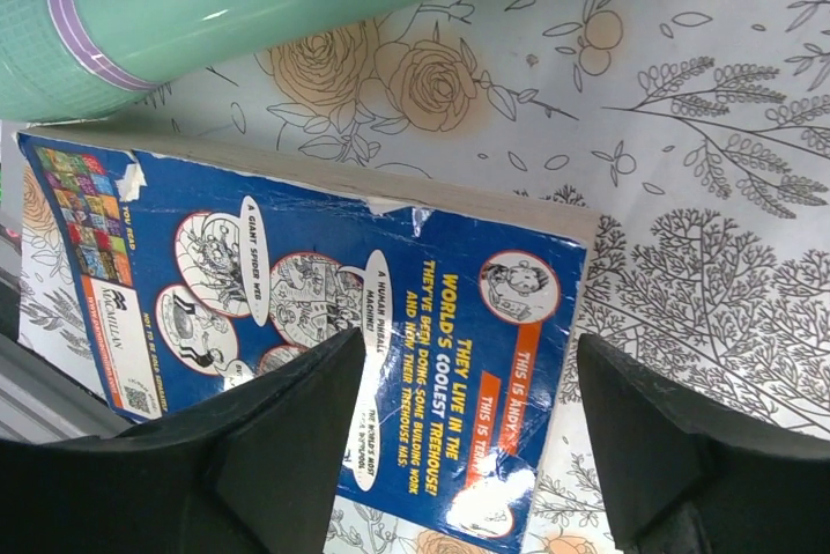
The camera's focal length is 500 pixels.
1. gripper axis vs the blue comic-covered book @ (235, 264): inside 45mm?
nope
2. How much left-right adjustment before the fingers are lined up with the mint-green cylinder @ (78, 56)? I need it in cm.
11.2cm to the left
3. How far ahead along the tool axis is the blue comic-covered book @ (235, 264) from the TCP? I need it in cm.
3.2cm
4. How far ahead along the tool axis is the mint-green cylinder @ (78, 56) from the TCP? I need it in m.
0.060m
